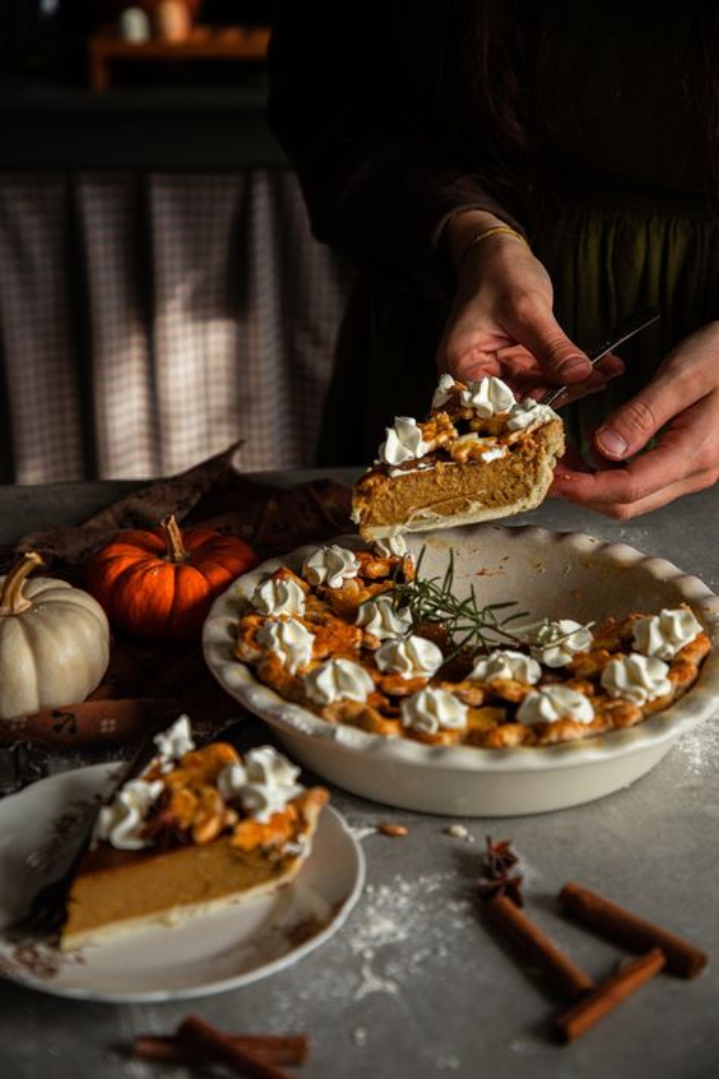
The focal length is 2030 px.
Would you say the slice of pumpkin pie @ (191,838) is wider than 4 inches? Write 1 for yes and 0 for no.
0

Next: overall length of the golden pie crust @ (454,679).
Looks like 8.3 inches.

Give me the longest visible dimension of the small pumpkin on shelf @ (166,578).
I'd say 3.7 inches.

The pumpkin pie @ (440,679), length end to end?
Approximately 8.6 inches.

Quick one: is the rosemary sprig @ (457,610) under 4 inches wide? Write 1 for yes and 0 for no.
1

What is the true length of the slice of pumpkin pie @ (191,838), not its size in pixels?
4.8 inches or so.

